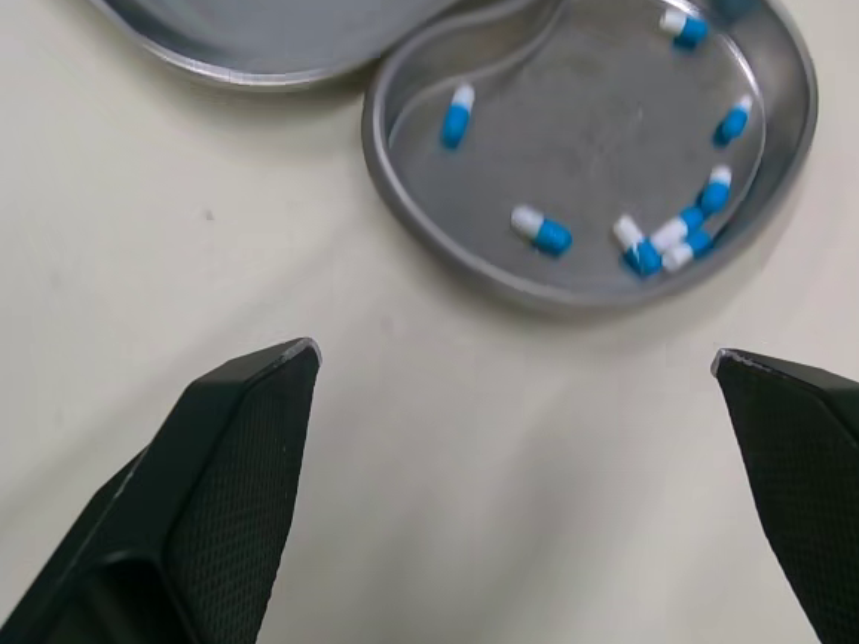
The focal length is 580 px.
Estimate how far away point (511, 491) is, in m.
0.157
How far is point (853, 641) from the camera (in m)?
0.067
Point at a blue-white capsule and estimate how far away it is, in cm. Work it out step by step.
Location: (550, 237)
Opposite edges: (512, 214), (567, 247)
Apparent size = √((567 − 512)² + (247 − 214)²) = 64 px
Real size ≈ 2.0 cm
Depth = focal length × real size ÷ apparent size = 580 × 2.0 ÷ 64 = 18.1 cm
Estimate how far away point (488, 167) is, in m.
0.189
